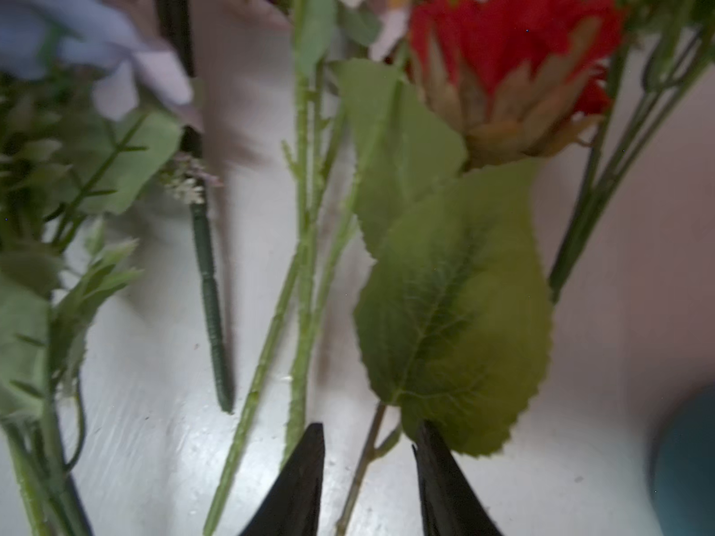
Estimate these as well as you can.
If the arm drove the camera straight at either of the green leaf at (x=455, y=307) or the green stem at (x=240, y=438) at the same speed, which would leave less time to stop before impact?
the green leaf
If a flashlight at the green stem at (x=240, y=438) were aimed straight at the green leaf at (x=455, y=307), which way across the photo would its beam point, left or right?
right
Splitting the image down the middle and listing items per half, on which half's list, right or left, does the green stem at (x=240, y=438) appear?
left
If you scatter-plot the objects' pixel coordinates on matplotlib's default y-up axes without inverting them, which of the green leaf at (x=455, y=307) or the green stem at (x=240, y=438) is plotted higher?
the green stem
